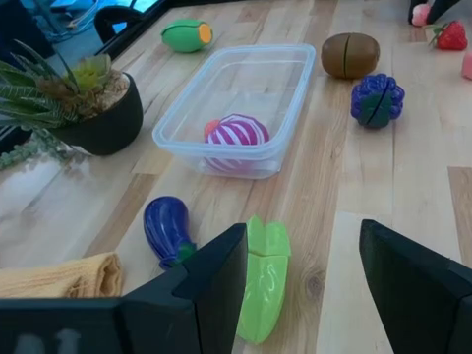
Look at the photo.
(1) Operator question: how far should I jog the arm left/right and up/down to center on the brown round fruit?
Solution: Right 2.9 inches and up 2.5 inches
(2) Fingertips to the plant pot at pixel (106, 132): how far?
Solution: 11.5 inches
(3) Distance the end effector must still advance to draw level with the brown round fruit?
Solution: 11.1 inches
